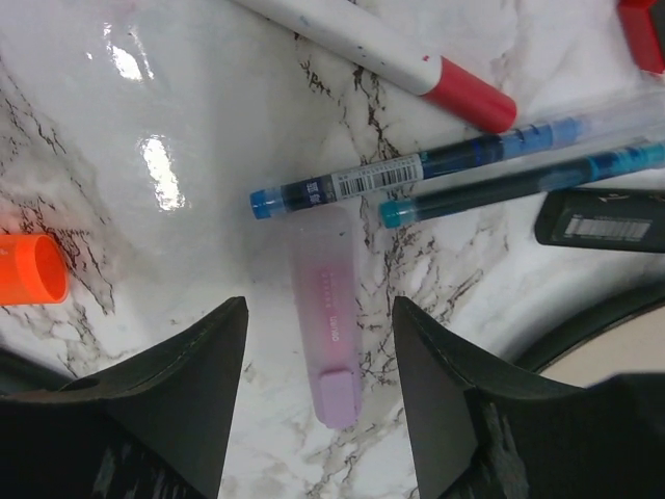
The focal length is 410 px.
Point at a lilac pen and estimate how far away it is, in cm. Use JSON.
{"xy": [319, 233], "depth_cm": 15.0}
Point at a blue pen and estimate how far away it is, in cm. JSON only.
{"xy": [613, 163], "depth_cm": 14.5}
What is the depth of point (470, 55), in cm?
12.4
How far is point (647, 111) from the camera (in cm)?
14.2
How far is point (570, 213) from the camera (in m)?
0.150
